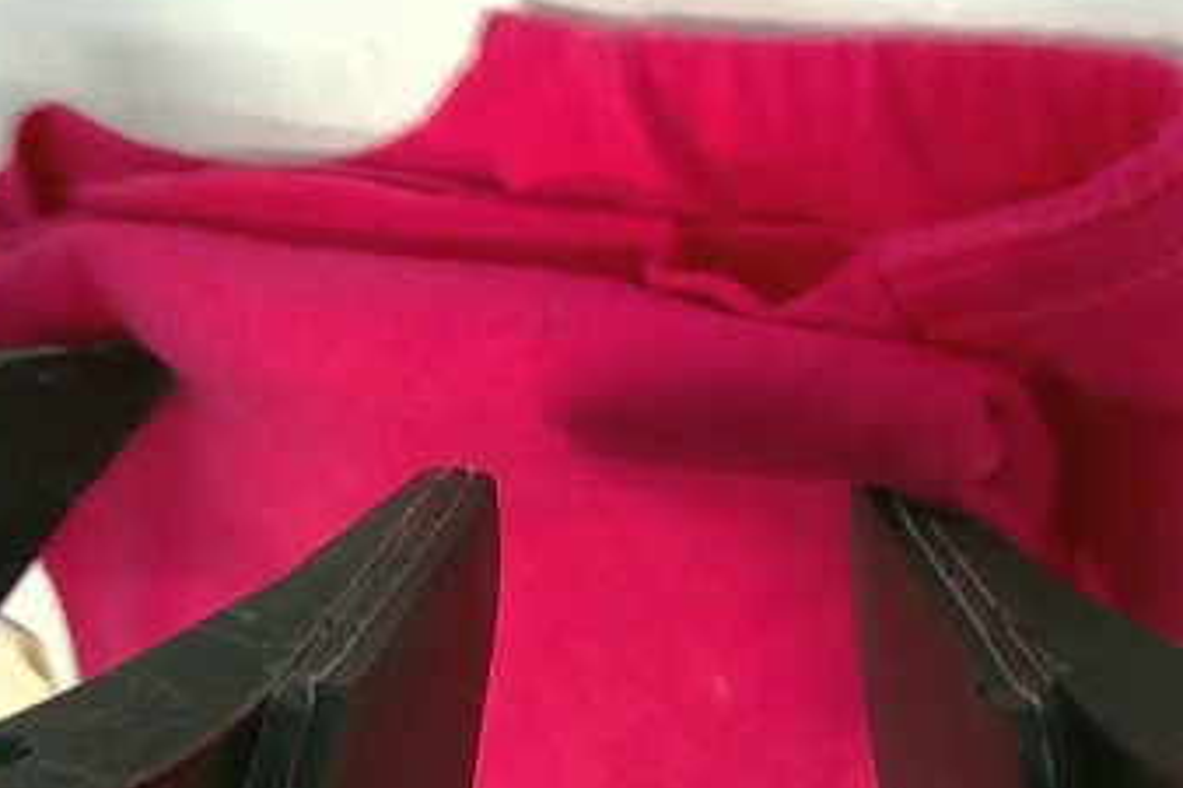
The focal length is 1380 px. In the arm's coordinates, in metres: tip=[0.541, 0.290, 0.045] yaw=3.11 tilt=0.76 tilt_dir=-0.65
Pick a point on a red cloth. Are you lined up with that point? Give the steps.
Red cloth: at (694, 285)
Where the gripper would land if lowered straight down: (706, 440)
Offset right in the picture ≈ -0.006 m
Offset up in the picture ≈ 0.016 m
Picture right, in the arm's axes = (cos(yaw), sin(yaw)) = (cos(3.11), sin(3.11)) = (-1.000, 0.032)
Picture up, in the arm's axes = (-sin(yaw), cos(yaw)) = (-0.032, -1.000)
Move = offset right × picture right + offset up × picture up = -0.006 × (-1.000, 0.032) + 0.016 × (-0.032, -1.000) = (0.005, -0.016) m
Goal = tip + move = (0.541, 0.290) + (0.005, -0.016) = (0.546, 0.274) m
Length of the move = √(0.005² + (-0.016)²) = 0.017 m
Lined up (within 0.02 m)? 0.017 < 0.02, so yes
